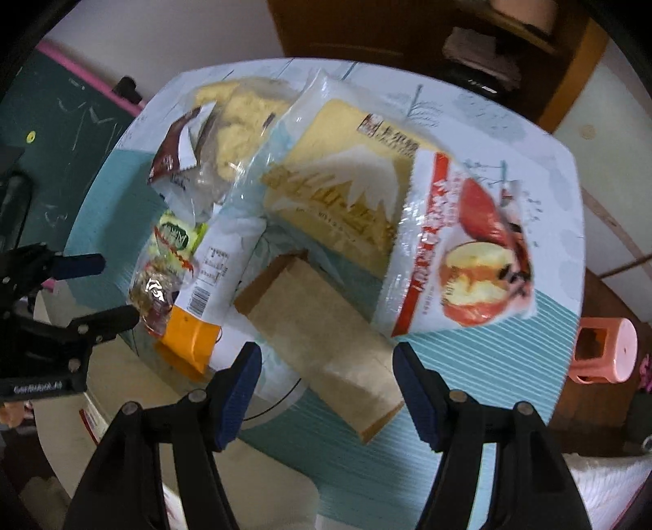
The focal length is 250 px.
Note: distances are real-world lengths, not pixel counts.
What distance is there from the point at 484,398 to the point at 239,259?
0.657 ft

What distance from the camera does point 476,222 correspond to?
99 millimetres

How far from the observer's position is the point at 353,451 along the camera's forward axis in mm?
139

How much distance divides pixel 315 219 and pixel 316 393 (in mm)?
108

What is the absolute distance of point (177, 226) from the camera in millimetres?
172

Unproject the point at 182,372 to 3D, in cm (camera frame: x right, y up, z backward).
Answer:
(-10.5, -6.6, -15.0)

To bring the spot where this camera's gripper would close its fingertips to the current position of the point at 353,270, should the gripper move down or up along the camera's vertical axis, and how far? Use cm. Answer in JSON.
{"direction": "up", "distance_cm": 4.3}

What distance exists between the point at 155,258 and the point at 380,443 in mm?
219

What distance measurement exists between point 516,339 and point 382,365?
0.105m

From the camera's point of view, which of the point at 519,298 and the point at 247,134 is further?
the point at 247,134

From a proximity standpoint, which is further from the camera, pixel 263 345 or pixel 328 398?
pixel 263 345

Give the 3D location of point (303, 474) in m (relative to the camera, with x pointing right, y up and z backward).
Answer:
(-0.017, -0.139, -0.139)

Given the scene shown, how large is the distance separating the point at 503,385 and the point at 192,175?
266 mm

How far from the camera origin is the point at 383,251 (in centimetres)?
12.4

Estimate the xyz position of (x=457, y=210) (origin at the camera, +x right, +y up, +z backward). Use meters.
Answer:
(0.061, 0.033, -0.102)

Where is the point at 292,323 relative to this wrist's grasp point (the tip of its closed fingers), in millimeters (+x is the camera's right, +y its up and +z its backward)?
(-22, 11, -20)

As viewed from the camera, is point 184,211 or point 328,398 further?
point 184,211

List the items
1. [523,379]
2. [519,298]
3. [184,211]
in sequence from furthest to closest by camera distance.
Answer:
[184,211] > [523,379] > [519,298]

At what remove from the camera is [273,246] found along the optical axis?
175 millimetres

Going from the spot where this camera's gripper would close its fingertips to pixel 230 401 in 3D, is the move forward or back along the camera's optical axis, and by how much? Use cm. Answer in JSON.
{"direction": "back", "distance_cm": 5.5}

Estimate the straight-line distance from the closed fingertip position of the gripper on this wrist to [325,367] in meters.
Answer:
0.019

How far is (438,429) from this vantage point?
0.062 metres

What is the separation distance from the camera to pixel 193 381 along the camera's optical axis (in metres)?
0.159

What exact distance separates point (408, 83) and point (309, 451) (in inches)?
13.87

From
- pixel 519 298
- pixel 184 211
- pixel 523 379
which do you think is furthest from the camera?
pixel 184 211

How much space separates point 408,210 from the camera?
11.2 centimetres

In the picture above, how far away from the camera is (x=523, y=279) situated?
0.302ft
